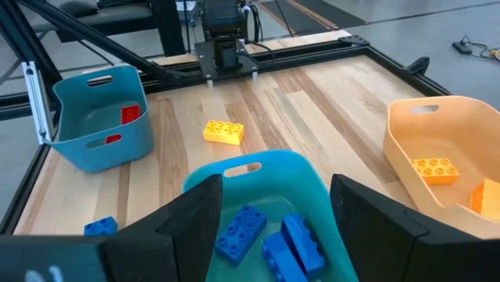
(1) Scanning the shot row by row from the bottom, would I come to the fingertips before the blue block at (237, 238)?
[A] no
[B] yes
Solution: A
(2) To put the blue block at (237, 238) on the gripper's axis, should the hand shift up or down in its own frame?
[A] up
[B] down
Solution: B
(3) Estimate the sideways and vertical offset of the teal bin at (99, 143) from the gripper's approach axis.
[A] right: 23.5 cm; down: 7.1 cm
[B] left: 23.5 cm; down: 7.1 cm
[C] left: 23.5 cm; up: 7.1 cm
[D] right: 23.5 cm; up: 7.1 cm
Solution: B
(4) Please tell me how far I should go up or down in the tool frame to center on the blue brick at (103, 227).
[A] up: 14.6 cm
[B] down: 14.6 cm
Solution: B
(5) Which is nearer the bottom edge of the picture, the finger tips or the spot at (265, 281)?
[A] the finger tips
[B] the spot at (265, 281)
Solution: B
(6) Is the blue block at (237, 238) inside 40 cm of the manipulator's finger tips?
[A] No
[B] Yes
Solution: B
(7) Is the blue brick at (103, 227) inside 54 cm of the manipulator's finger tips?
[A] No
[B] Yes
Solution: B
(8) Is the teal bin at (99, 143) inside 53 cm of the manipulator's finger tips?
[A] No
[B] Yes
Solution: B
